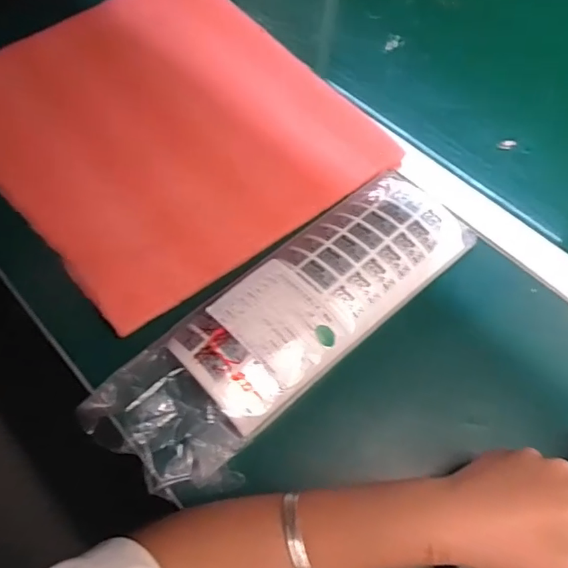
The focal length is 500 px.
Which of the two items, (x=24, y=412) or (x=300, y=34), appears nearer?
(x=300, y=34)

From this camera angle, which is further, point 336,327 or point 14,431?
point 14,431

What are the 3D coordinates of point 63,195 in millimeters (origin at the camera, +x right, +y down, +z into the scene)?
(-205, -82, 467)

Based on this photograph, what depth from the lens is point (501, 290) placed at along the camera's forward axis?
432 mm

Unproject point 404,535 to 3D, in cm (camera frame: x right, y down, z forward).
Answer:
(6.9, 14.5, 28.8)

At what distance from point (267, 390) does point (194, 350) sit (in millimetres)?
65

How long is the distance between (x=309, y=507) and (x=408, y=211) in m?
0.27

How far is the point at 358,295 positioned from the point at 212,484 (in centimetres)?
18.3

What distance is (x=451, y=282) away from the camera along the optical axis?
436 mm

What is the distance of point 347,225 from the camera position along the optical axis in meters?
0.45

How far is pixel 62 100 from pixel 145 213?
0.525ft

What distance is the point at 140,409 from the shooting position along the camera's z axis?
1.173 feet

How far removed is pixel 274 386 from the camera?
1.241ft

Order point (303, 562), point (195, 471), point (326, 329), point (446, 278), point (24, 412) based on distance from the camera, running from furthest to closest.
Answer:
point (24, 412)
point (446, 278)
point (326, 329)
point (195, 471)
point (303, 562)

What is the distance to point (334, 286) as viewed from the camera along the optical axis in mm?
413

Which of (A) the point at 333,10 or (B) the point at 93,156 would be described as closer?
(B) the point at 93,156

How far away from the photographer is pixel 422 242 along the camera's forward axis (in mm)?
438

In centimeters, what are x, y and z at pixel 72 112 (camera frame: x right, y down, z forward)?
(-21.8, -17.6, 51.6)

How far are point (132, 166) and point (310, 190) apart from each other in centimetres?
18.0

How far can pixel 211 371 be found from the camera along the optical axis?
37.6 centimetres

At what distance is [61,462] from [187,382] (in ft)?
4.11

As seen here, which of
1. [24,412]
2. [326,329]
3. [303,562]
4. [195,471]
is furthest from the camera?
[24,412]

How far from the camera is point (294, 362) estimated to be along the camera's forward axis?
38.6 cm
